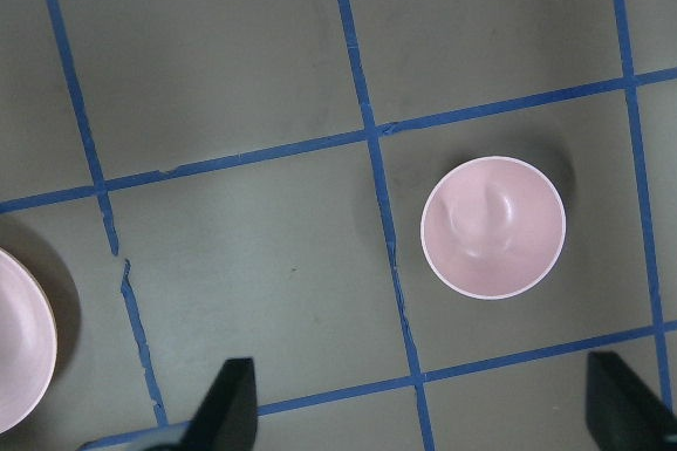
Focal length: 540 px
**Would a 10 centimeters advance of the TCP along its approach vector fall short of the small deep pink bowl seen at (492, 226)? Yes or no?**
Yes.

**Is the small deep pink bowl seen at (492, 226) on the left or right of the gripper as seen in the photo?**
Going by the photo, right.

